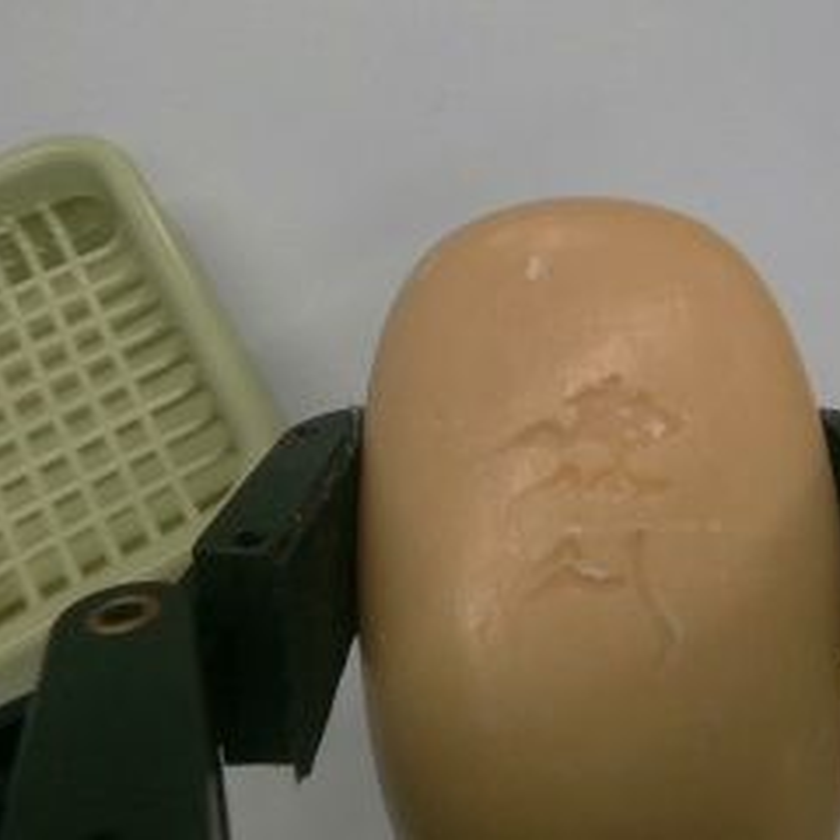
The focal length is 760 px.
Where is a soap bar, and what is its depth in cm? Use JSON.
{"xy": [607, 603], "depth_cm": 7.1}
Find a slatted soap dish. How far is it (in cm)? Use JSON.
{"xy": [33, 418], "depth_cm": 17.3}
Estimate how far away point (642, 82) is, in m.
0.24
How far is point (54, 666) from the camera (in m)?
0.06
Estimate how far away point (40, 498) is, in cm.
16.5
